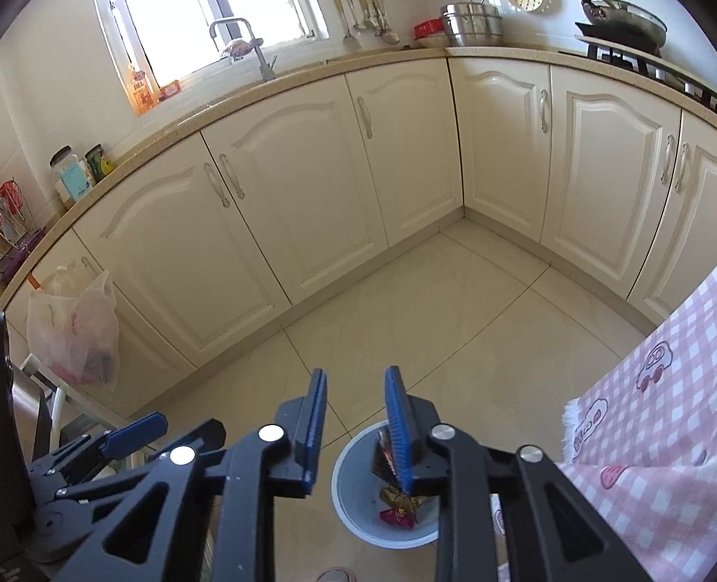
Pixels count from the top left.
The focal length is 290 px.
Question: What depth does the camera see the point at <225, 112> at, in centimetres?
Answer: 58.0 centimetres

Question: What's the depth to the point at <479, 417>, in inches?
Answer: 27.3 inches

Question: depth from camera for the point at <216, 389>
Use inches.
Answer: 37.6 inches

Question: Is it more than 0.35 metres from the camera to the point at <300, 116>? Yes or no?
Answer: Yes

